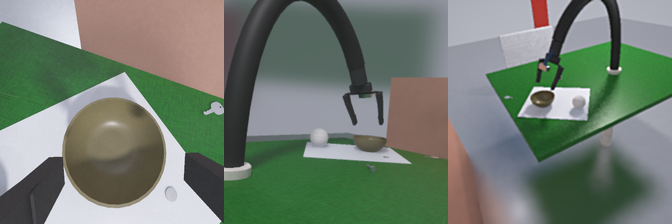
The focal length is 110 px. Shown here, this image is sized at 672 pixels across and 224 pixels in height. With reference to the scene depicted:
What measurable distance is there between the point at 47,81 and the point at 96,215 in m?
0.224

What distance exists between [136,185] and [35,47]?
30.2cm

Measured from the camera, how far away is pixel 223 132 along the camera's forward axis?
0.723 feet

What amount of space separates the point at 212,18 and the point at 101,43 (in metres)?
0.461

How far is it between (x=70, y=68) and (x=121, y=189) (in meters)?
0.220

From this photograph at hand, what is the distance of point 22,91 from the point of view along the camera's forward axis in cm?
19.5

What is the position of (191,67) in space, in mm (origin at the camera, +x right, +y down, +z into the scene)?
(403, -227, 580)

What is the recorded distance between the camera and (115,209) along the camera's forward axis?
0.156m

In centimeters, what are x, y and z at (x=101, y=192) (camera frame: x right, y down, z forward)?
(-1.2, 9.4, 13.3)

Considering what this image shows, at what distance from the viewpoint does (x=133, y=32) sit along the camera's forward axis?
511 mm

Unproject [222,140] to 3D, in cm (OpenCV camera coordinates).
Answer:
(20.6, 5.2, 21.4)

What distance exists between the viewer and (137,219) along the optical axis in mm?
156

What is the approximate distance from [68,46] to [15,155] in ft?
0.718

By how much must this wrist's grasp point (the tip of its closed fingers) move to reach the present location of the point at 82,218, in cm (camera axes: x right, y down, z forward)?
(-4.8, 9.8, 6.4)

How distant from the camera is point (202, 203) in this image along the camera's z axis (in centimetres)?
17.4

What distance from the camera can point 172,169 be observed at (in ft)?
0.604

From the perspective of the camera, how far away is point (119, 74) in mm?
231

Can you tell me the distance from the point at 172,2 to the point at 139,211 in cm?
58.3

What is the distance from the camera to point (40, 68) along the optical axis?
213 mm
